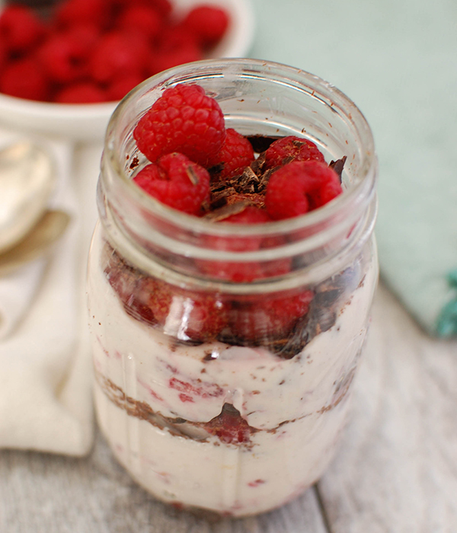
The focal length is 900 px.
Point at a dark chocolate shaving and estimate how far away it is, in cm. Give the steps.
Location: (226, 211)
Edges: (205, 218), (248, 203)
Size in pixels = sqrt((248 - 205)^2 + (218 - 203)^2) = 46 px
Physical size ≈ 1.2 cm
Depth = focal length * physical size / size in pixels = 900 * 1.2 / 46 = 23.5 cm
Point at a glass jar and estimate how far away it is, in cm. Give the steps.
Location: (218, 333)
Edges: (206, 509), (263, 63)
Size in pixels = sqrt((263 - 206)^2 + (509 - 63)^2) = 450 px
Physical size ≈ 12.1 cm
Depth = focal length * physical size / size in pixels = 900 * 12.1 / 450 = 24.2 cm
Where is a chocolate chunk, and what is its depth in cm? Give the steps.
Location: (262, 142)
Edges: (250, 143), (283, 135)
Size in pixels = sqrt((283 - 250)^2 + (143 - 135)^2) = 34 px
Physical size ≈ 1.0 cm
Depth = focal length * physical size / size in pixels = 900 * 1.0 / 34 = 26.5 cm
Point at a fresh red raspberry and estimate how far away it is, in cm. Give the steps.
Location: (182, 126)
Edges: (133, 132), (223, 119)
Size in pixels = sqrt((223 - 133)^2 + (132 - 119)^2) = 91 px
Physical size ≈ 2.4 cm
Depth = focal length * physical size / size in pixels = 900 * 2.4 / 91 = 23.7 cm
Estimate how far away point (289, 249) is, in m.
0.215
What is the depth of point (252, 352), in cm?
22.9
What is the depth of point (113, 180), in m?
0.222
